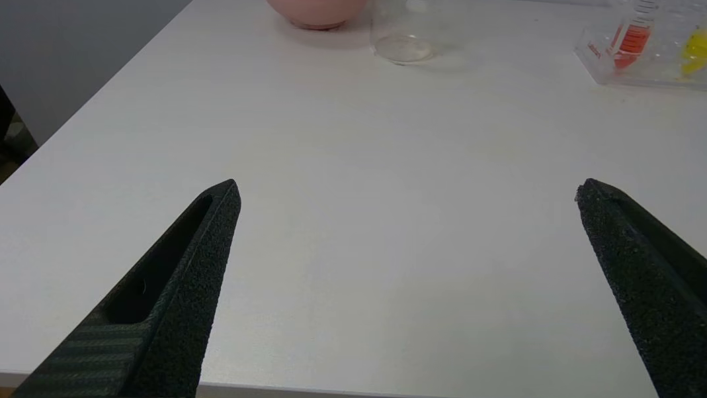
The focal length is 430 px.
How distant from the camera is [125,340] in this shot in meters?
0.07

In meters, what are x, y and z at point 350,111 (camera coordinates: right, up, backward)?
(-0.002, 0.079, -0.389)

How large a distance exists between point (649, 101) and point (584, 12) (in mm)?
222

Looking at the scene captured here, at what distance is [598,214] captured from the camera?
107 millimetres

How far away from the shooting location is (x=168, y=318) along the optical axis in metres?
0.08

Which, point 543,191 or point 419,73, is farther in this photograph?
point 419,73

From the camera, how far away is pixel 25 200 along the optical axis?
30.4cm

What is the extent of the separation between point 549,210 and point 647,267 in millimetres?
229

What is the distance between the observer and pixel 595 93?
1.367 feet

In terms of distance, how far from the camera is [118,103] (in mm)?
395

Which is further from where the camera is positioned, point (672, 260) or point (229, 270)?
point (229, 270)

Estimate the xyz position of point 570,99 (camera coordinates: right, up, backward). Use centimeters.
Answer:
(21.3, 9.7, -40.8)

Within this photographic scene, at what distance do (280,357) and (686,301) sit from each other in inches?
7.35

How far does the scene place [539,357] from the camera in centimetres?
21.8

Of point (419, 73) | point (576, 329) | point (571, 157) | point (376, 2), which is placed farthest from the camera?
point (376, 2)

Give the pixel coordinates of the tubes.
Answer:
(634,26)

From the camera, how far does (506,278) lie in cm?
25.6

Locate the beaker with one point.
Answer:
[403, 20]

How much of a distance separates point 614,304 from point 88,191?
0.36 metres
